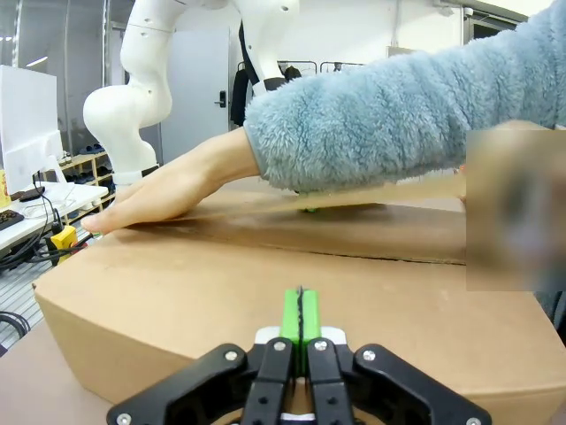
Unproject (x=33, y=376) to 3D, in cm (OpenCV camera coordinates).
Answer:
(-23.9, 15.2, 20.4)

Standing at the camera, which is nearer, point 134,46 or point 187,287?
point 187,287

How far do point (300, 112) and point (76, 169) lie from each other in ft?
10.904

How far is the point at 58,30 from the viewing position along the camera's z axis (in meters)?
2.093

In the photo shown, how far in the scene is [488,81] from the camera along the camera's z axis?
20.7cm

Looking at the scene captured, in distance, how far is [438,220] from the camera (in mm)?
294

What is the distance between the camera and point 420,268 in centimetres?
21.3

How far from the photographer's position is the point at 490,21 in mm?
3115

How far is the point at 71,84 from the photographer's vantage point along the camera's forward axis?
8.245 ft

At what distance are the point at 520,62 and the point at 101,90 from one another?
2.216 ft

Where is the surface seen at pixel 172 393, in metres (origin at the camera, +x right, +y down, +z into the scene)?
(-0.033, 0.052, 0.080)

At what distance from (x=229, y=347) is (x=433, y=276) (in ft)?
0.519

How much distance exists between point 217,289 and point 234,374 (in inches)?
3.90

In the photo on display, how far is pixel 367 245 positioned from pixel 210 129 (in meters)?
4.011

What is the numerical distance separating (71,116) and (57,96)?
0.287 metres

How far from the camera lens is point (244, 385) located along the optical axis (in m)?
0.099

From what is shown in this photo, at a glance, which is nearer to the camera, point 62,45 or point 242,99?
point 62,45

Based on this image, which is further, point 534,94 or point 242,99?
point 242,99

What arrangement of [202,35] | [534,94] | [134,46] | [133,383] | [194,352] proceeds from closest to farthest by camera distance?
1. [194,352]
2. [133,383]
3. [534,94]
4. [134,46]
5. [202,35]

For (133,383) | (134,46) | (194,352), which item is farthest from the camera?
(134,46)

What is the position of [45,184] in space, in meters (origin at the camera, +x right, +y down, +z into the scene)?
(-0.959, -0.134, 1.016)

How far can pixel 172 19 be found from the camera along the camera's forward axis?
55.6 cm

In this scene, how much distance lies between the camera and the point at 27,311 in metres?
0.478
